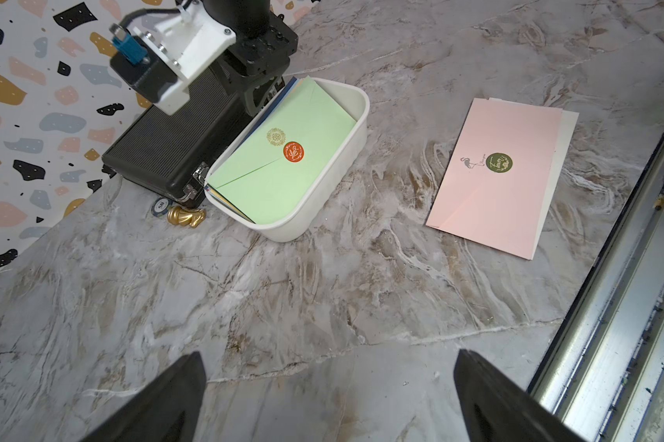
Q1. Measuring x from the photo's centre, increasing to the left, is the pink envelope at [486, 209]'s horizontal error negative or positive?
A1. Negative

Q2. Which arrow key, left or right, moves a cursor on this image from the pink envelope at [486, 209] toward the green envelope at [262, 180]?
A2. Left

